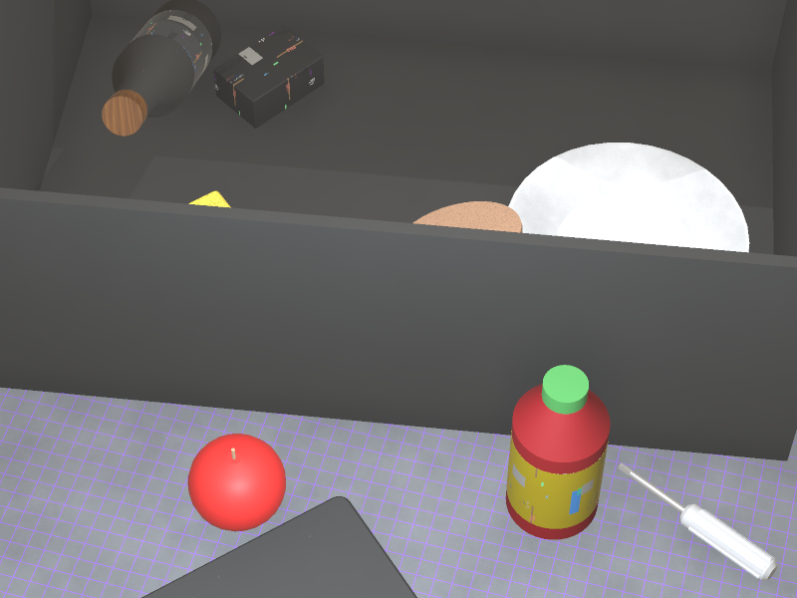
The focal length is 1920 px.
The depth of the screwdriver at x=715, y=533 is 1.32 m.
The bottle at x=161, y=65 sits 1.45 m from the camera.
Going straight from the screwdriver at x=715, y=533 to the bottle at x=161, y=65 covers 0.54 m.
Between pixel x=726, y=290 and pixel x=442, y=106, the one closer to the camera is pixel x=726, y=290.
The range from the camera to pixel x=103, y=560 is 1.33 m.
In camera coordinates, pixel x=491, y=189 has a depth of 1.53 m.
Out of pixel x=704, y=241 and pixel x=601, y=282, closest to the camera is pixel x=601, y=282.
